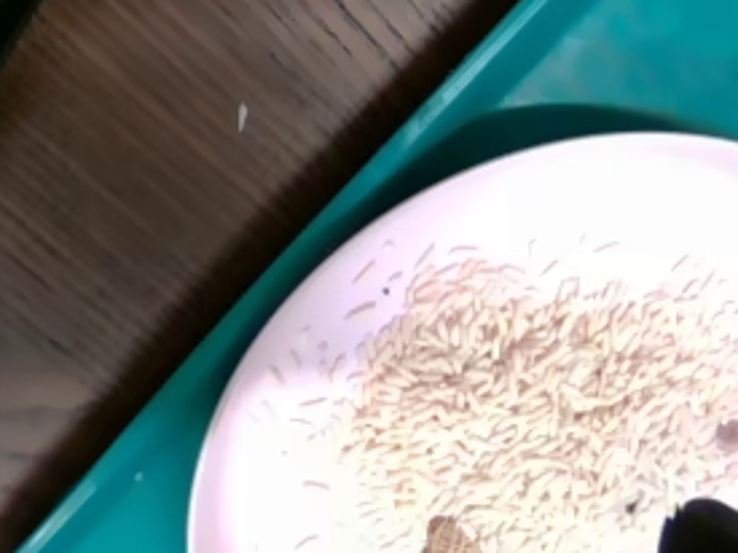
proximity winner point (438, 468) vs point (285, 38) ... Point (285, 38)
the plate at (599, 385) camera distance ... 21.7 centimeters
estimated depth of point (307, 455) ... 21.1 centimeters
